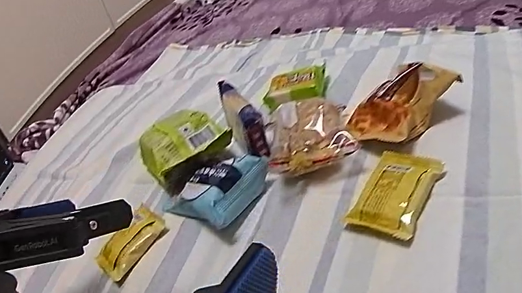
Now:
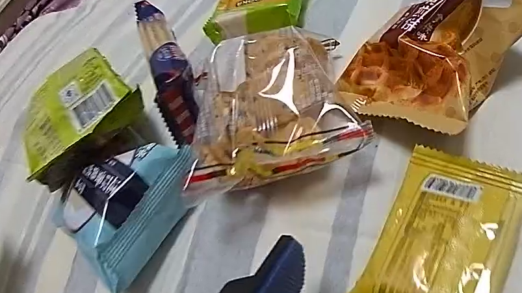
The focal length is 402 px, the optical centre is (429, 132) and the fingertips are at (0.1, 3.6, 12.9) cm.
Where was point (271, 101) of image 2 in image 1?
[311, 131]
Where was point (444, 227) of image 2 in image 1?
[393, 183]
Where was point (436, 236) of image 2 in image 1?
[388, 187]
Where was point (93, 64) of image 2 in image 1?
[198, 115]
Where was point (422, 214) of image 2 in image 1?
[382, 178]
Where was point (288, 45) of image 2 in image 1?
[319, 105]
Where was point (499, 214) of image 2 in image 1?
[419, 177]
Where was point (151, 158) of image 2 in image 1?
[244, 161]
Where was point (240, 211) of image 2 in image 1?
[292, 190]
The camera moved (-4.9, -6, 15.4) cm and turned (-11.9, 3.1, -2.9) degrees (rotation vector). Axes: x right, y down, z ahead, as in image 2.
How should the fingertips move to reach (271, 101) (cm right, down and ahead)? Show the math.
Match in image 1: (311, 131)
Lens distortion: small
Corrected for the turn = (311, 131) rotated by (11.9, -3.1, 2.9) degrees = (286, 39)
Shift in y = 39 - 101 = -62 px
Pixels from centre = 39 - 132 = -93 px
Depth = (focal length * move down - pixels from centre * move ahead) / shift = (402 * (-6) - (-93) * 15.4) / (-62) = (-2412 - (-1432.2)) / (-62) = -979.8 / (-62) = 15.8 cm
Right of the camera ≈ -6.6 cm
Down from the camera ≈ -1.3 cm
From the fingertips = (right, down, depth) - fingertips = (-6.6, -1.3, 15.8) - (0.1, 3.6, 12.9) = (-6.7, -4.9, 2.9) cm
Would the fingertips close on that exact spot? no
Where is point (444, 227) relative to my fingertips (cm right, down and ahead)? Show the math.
Match in image 1: (393, 183)
Lens distortion: small
Corrected for the turn = (393, 183) rotated by (11.9, -3.1, 2.9) degrees = (371, 97)
Shift in y = 97 - 227 = -130 px
Pixels from centre = 97 - 132 = -35 px
Depth = (focal length * move down - pixels from centre * move ahead) / shift = (402 * (-6) - (-35) * 15.4) / (-130) = (-2412 - (-539)) / (-130) = -1873 / (-130) = 14.4 cm
Right of the camera = (x - centre x) * depth / focal length = (444 - 429) * 14.4 / 402 = 0.5 cm
Down from the camera = (y - centre y) * depth / focal length = (227 - 132) * 14.4 / 402 = 3.4 cm
From the fingertips = (right, down, depth) - fingertips = (0.5, 3.4, 14.4) - (0.1, 3.6, 12.9) = (0.4, -0.2, 1.5) cm
Would the fingertips close on that exact spot? maybe
